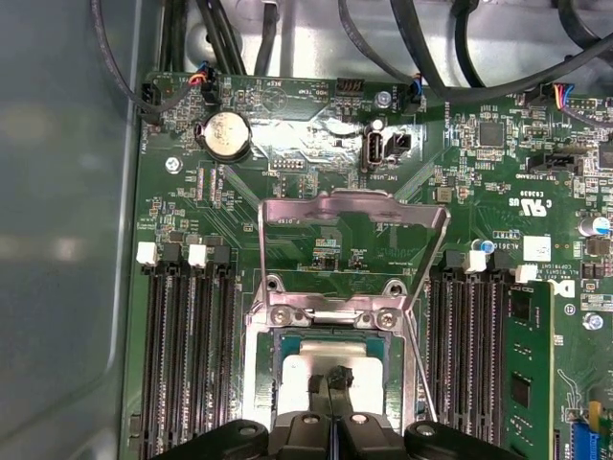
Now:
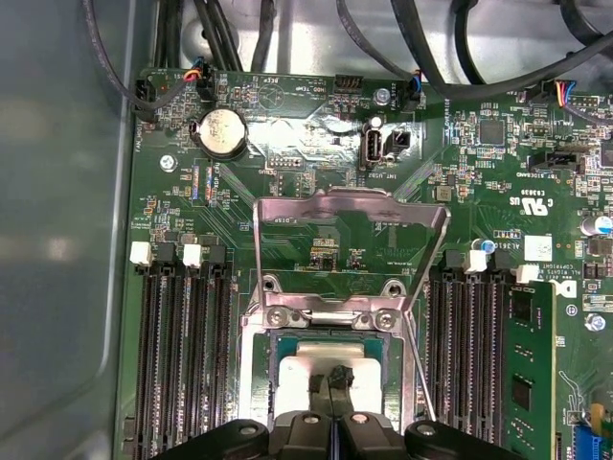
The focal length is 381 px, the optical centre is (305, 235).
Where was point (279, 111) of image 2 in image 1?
[282, 114]
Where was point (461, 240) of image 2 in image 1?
[461, 240]
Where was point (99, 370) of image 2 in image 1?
[106, 367]
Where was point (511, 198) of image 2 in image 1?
[511, 199]
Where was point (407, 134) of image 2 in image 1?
[408, 136]
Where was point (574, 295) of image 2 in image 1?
[572, 295]
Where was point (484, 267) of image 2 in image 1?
[483, 267]
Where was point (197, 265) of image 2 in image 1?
[202, 265]
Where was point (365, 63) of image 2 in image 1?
[366, 67]
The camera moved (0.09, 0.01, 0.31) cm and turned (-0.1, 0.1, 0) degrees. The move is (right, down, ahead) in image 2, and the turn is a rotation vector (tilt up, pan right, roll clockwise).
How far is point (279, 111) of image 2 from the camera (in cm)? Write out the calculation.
Match in image 1: (282, 114)
Lens distortion: small
Without the rotation = (282, 114) rotated by (0.1, -0.1, 0) degrees = (281, 113)
Shift in x = 281 − 279 = 2 px, too small to triangulate
Depth ≈ 17.2 cm
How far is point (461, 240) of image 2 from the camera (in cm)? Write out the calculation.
Match in image 1: (461, 240)
Lens distortion: small
Without the rotation = (461, 240) rotated by (0.1, -0.1, 0) degrees = (460, 239)
Shift in x = 460 − 461 = -1 px, too small to triangulate
Depth ≈ 17.2 cm
